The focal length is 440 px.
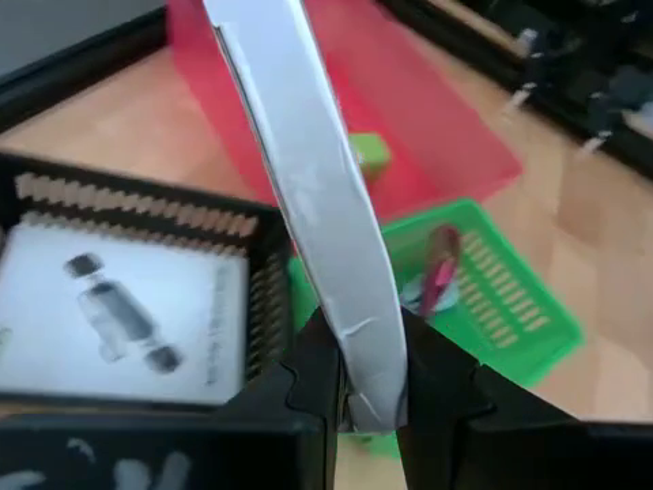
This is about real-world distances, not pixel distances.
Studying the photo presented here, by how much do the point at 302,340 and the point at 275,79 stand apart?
46 mm

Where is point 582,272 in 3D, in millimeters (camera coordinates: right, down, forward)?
(230, 25, 403)

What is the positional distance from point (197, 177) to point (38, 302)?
135mm

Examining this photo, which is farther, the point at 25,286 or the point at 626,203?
the point at 626,203

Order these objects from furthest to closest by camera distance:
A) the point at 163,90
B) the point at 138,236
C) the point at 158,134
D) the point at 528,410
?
the point at 163,90 → the point at 158,134 → the point at 138,236 → the point at 528,410

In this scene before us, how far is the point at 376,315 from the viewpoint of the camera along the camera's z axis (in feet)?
0.258

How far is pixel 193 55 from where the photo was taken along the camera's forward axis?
0.323 m

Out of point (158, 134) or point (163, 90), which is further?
point (163, 90)

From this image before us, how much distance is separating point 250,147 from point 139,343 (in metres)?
0.148

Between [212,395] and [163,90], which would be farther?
[163,90]

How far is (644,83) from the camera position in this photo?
1.712 ft

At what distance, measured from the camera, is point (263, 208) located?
0.240m

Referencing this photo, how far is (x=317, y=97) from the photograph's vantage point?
69mm

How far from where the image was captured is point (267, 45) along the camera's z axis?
66mm

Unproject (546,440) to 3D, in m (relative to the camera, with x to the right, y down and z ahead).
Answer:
(0.020, 0.018, 0.041)

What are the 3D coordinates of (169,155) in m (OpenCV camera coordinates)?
(-0.110, -0.062, 0.303)

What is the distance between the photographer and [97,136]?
0.945 ft

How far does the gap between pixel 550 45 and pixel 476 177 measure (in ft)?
1.121

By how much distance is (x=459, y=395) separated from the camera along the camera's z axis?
2.51 inches

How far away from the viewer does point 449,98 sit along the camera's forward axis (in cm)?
36.8

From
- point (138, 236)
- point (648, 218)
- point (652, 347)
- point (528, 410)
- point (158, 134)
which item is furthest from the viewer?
point (648, 218)

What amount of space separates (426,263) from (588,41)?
0.401 meters

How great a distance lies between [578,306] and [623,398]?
0.075 meters
